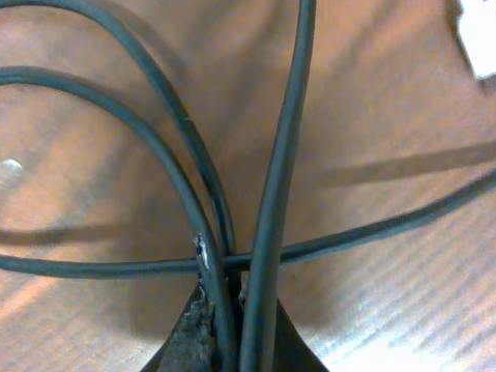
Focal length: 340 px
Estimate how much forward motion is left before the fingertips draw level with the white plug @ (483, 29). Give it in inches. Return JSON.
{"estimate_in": 1.5}
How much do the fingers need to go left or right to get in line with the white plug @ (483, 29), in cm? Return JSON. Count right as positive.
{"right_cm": 7.6}
